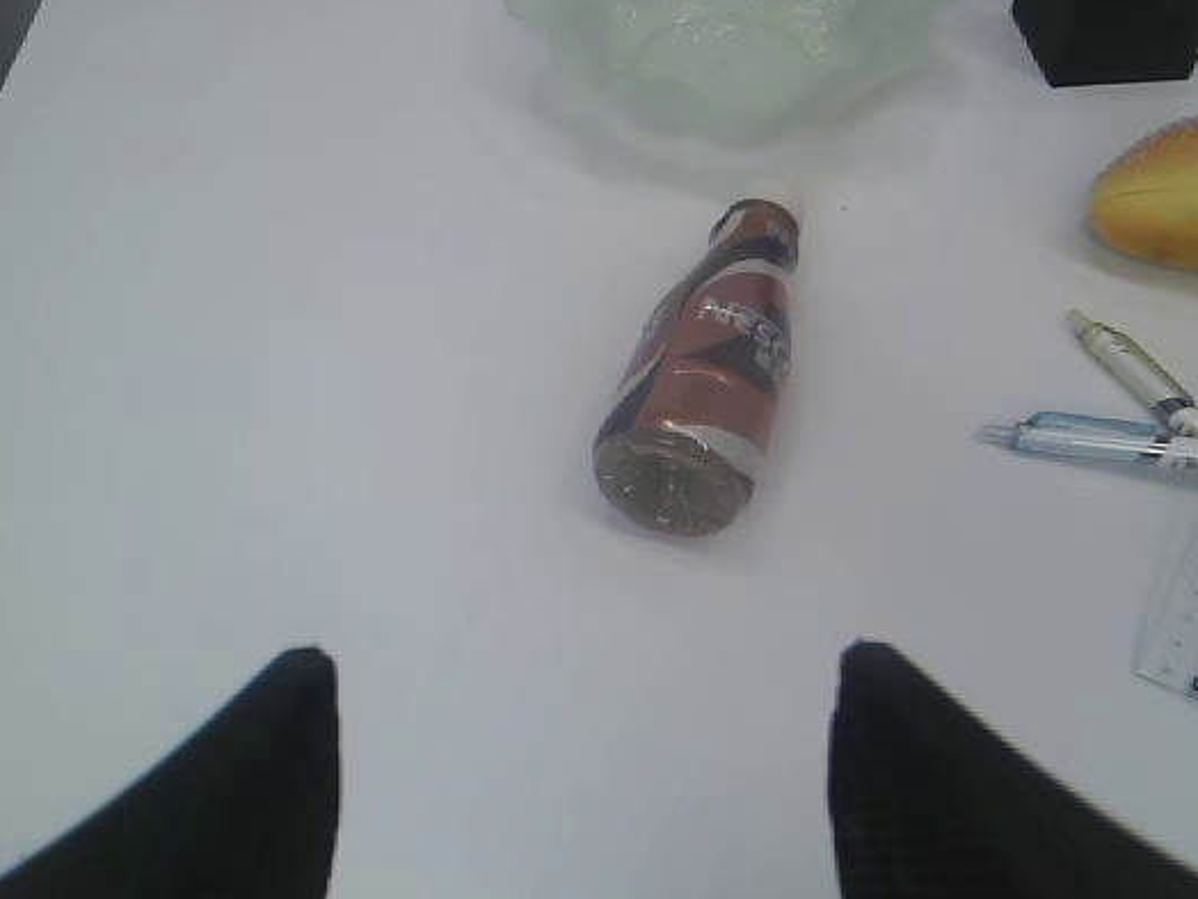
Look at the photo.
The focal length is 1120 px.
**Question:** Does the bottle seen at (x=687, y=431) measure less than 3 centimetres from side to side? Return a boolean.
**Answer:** False

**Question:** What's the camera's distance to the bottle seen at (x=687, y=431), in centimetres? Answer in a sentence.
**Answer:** The camera sees the bottle seen at (x=687, y=431) at a depth of 36.9 centimetres.

